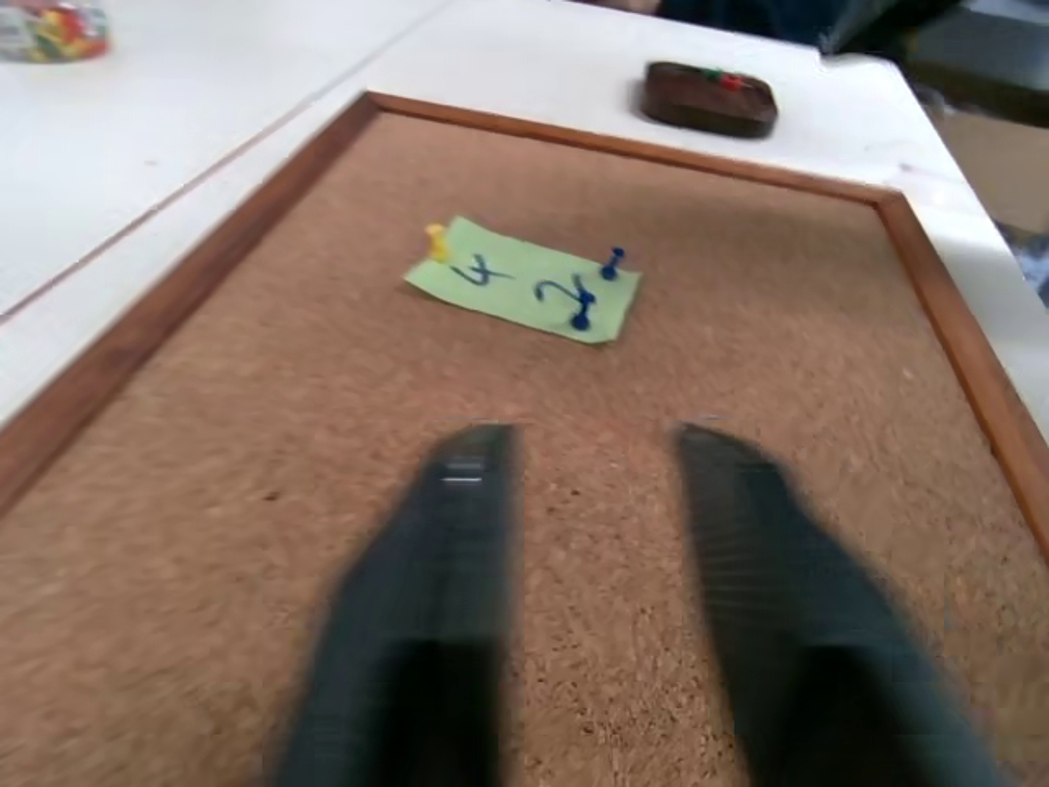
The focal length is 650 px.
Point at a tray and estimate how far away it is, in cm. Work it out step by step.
Location: (712, 99)
Opposite edges: (644, 88), (777, 113)
Span in pixels = √((777 - 644)² + (113 - 88)²) = 135 px
True span ≈ 8.8 cm
Depth = focal length × true span / span in pixels = 650 × 8.8 / 135 = 42.4 cm
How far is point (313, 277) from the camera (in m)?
0.229
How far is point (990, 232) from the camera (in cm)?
34.1
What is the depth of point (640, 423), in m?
0.195
